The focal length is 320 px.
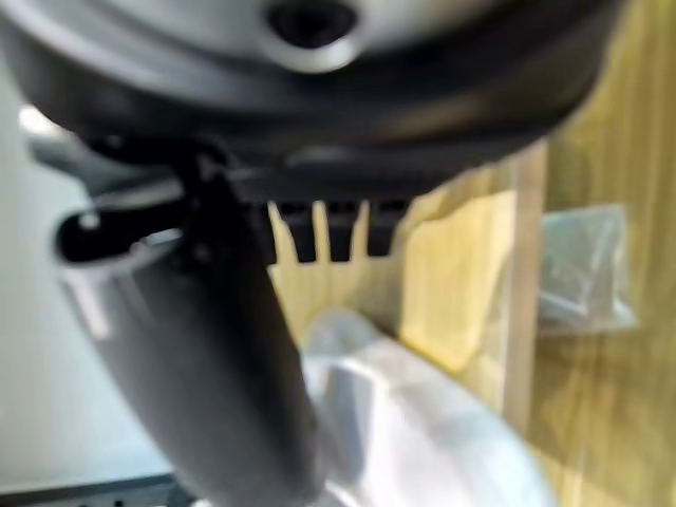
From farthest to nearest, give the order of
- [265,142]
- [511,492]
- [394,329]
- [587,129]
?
[587,129]
[394,329]
[511,492]
[265,142]

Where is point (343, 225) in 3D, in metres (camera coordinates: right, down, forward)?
(0.004, -0.019, 0.154)

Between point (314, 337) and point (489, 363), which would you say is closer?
point (489, 363)

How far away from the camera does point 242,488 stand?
0.256 feet

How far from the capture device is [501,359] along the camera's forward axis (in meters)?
0.130

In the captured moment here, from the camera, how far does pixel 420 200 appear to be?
157mm

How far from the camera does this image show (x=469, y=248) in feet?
0.437

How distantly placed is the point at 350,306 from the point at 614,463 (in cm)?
22.2

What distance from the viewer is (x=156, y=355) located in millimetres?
63

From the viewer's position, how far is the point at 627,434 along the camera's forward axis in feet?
0.722

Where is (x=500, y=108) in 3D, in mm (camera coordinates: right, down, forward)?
(26, -25, 50)

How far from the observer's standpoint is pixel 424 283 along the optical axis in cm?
16.1

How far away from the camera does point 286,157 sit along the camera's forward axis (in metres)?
0.060

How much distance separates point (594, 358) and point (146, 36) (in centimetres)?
31.9

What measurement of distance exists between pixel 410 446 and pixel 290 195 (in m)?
0.147

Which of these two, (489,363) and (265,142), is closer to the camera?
(265,142)

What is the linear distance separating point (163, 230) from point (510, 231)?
112 millimetres
